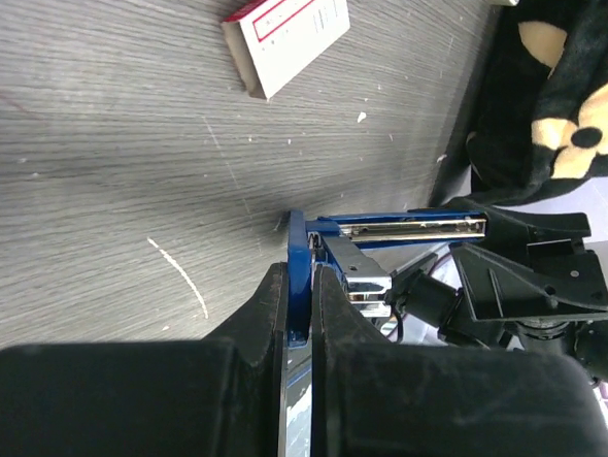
* **more remote of point (176, 358) and point (218, 31):** point (218, 31)
* **sensor-to-point (358, 142) distance:** 31.2 centimeters
* **point (106, 101) depth from viewpoint:** 14.7 centimeters
* **closest between point (91, 0) and point (556, 86):** point (91, 0)
